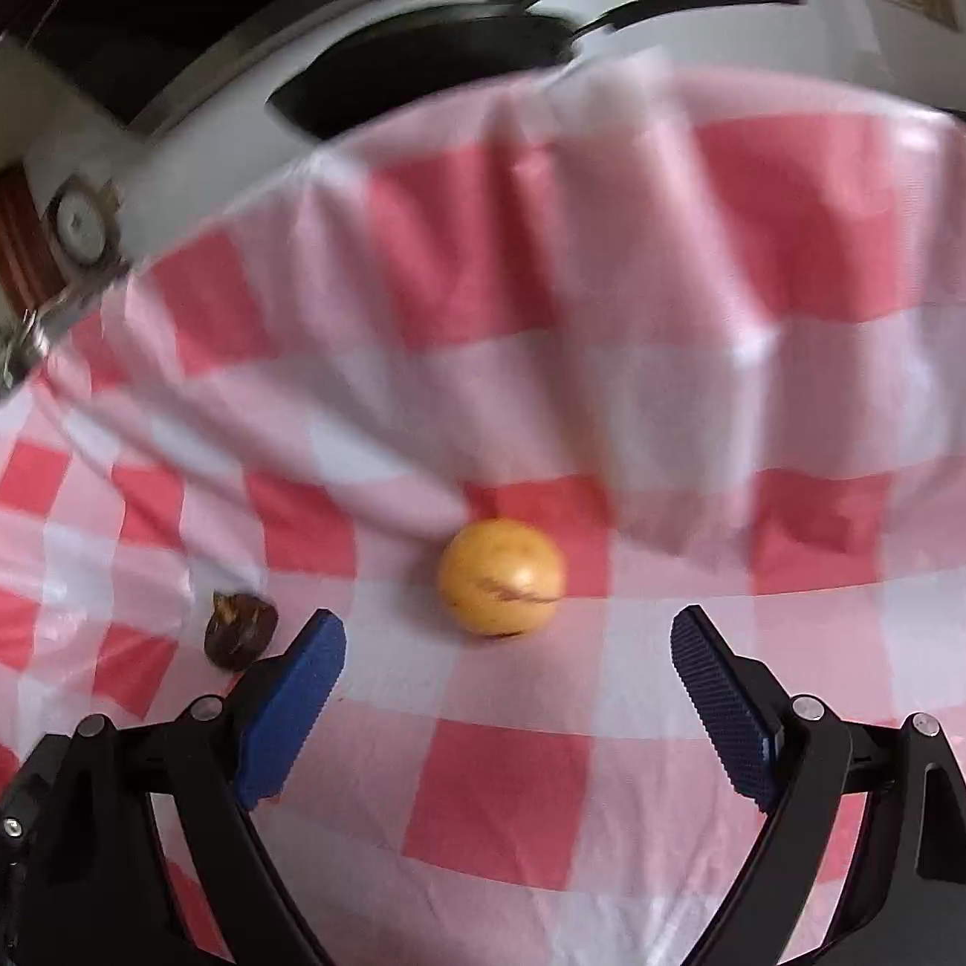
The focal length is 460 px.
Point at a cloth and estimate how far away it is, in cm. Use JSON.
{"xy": [769, 340], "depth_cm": 10.1}
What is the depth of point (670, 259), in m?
0.088
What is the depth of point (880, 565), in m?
0.135
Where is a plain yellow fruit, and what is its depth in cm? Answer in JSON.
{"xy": [501, 575], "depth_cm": 14.5}
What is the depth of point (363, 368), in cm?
13.6
